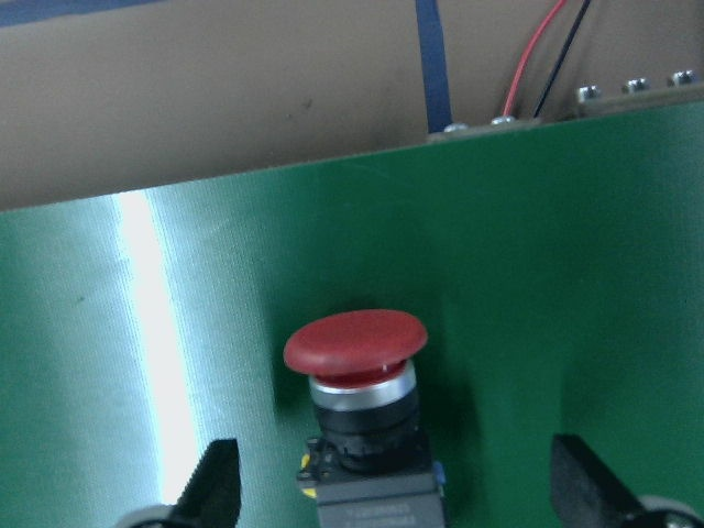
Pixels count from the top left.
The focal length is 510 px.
How long is it, the red button?

1.6 inches

Report the depth value at the red button.

5.4 inches

